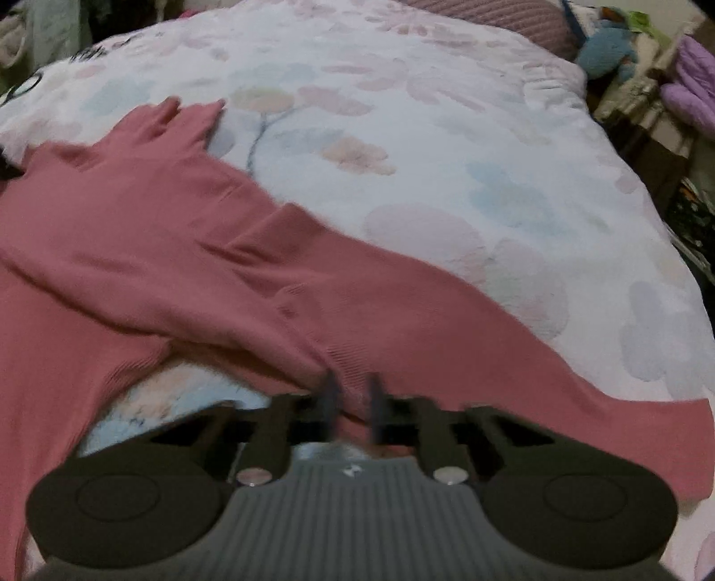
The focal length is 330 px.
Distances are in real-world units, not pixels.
[INFO] distance pixel (571, 94) to pixel (179, 152): 1.251 m
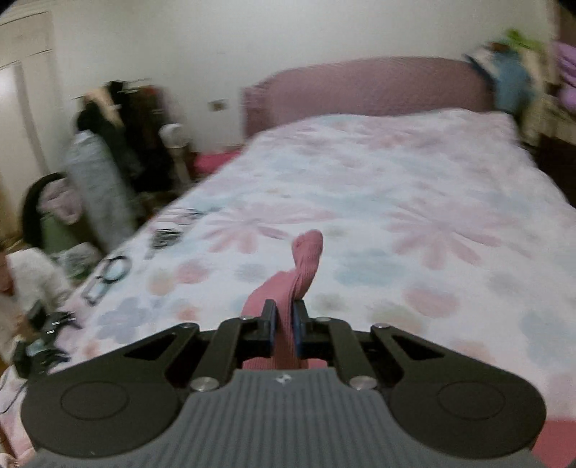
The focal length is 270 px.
[INFO] distance pixel (503, 340) to pixel (404, 433): 0.506 m
